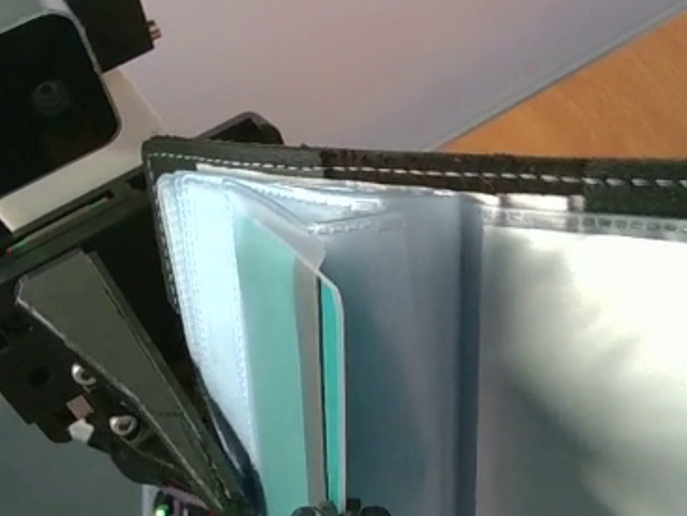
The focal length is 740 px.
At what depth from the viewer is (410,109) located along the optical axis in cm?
77.3

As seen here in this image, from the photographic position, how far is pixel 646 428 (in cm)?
9.9

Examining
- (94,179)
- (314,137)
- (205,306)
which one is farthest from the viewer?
(314,137)

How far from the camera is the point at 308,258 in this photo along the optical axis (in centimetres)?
10.2

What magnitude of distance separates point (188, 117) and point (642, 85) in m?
0.424

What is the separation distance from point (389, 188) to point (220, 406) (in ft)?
0.213

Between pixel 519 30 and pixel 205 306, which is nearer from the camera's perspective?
pixel 205 306

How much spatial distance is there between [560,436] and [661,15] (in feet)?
2.490

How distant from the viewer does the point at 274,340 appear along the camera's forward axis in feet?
0.387

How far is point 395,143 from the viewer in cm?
79.7

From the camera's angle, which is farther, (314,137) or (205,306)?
(314,137)

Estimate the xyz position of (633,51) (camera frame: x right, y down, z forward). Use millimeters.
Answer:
(266, -189, 683)

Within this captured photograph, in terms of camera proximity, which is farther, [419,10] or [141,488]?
[419,10]

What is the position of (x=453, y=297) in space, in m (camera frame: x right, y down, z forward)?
(0.017, 0.006, 0.115)

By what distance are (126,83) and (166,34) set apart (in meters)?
0.518

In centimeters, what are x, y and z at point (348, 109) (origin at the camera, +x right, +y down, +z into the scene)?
(0.5, -15.1, 76.1)

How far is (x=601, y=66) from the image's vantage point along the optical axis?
27.23 inches

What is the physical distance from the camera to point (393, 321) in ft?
0.359

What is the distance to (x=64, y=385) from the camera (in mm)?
206

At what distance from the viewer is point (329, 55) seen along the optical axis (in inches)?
28.28

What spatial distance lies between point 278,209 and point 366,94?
0.659 m

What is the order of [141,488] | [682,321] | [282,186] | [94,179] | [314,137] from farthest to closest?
1. [314,137]
2. [141,488]
3. [94,179]
4. [282,186]
5. [682,321]

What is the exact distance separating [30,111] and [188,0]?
0.532 meters
